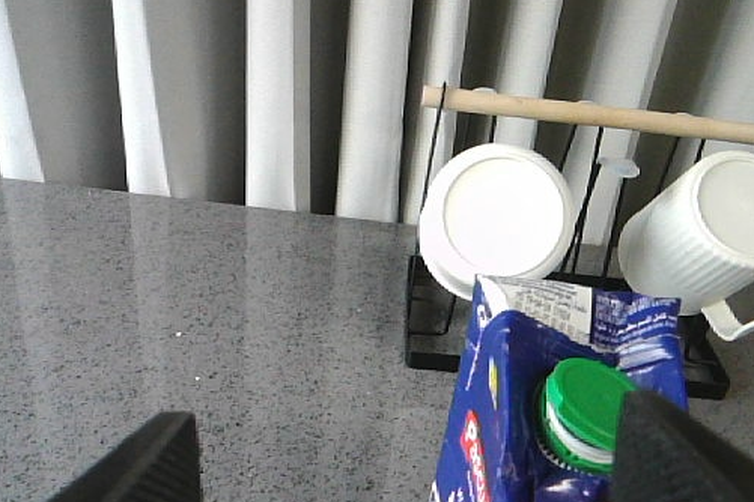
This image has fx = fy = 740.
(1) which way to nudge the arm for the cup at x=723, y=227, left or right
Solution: right
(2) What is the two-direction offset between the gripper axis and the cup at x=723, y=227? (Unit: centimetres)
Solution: right 17.4, down 5.7
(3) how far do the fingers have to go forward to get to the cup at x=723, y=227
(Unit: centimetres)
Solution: 30.4
